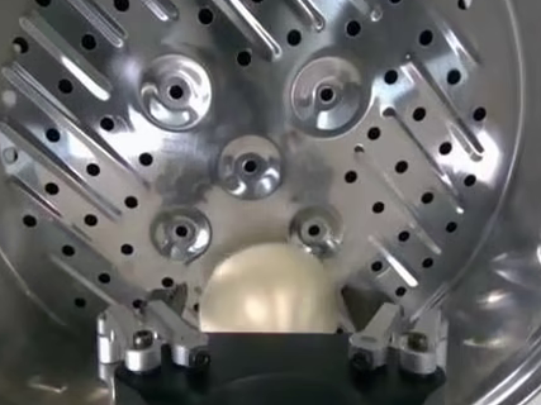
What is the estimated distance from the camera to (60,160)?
20.1cm

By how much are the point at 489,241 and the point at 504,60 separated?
0.095 meters

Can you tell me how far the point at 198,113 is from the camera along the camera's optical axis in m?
0.200

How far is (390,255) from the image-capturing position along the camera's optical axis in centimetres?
24.0

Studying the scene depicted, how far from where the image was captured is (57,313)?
230 millimetres

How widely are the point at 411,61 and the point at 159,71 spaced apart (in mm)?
120

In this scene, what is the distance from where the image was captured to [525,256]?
0.212m

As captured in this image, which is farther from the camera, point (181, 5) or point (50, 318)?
point (50, 318)

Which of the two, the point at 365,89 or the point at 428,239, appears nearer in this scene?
the point at 365,89

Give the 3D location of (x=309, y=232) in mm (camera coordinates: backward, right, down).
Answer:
(-232, 21, 16)

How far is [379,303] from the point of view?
0.825 feet

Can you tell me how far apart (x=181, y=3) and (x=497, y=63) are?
0.153 metres

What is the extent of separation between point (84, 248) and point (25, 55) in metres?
0.101

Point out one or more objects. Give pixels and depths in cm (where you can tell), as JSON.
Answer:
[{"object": "baozi", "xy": [265, 292]}, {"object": "steamer", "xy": [63, 125], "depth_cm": 19.5}]

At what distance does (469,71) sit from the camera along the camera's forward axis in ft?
0.676

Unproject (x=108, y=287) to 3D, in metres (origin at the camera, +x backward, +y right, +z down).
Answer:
(-0.231, -0.092, 0.049)

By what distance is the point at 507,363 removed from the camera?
0.186 m

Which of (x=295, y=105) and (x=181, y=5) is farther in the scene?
(x=295, y=105)
